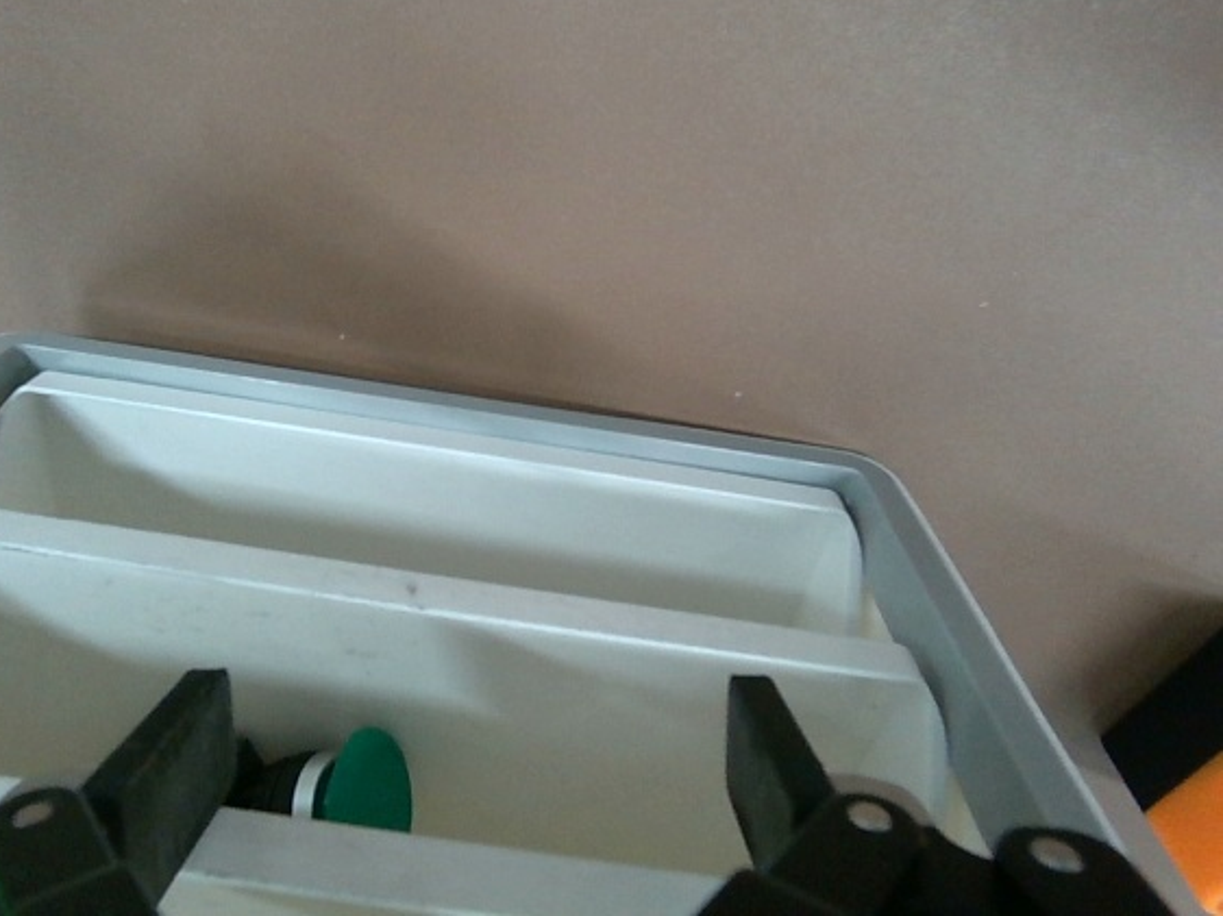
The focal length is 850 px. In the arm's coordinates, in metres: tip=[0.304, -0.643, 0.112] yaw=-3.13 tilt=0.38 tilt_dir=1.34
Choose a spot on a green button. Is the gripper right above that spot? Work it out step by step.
Green button: at (364, 782)
Where the gripper would land: (500, 618)
Offset right in the image ≈ -0.034 m
Offset up in the image ≈ -0.044 m
Image right, in the arm's axes = (cos(yaw), sin(yaw)) = (cos(-3.13), sin(-3.13)) = (-1.000, -0.012)
Image up, in the arm's axes = (-sin(yaw), cos(yaw)) = (0.012, -1.000)
Move = offset right · image right + offset up · image up = -0.034 · (-1.000, -0.012) + (-0.044) · (0.012, -1.000) = (0.033, 0.044) m
New position = tip + move = (0.304, -0.643) + (0.033, 0.044) = (0.337, -0.599) m
Distance to move = √(0.033² + 0.044²) = 0.055 m
Lined up (within 0.02 m)? 0.055 ≥ 0.02, so no
